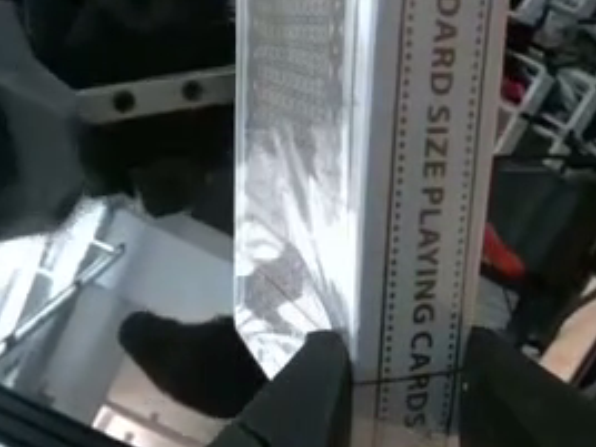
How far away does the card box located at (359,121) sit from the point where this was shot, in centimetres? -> 8.7
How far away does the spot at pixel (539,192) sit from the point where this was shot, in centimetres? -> 54.9
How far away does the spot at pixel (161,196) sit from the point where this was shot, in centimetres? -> 23.1
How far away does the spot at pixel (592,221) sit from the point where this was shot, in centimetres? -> 54.7
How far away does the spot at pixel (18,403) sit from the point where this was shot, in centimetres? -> 61.5
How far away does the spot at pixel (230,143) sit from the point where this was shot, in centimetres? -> 23.2
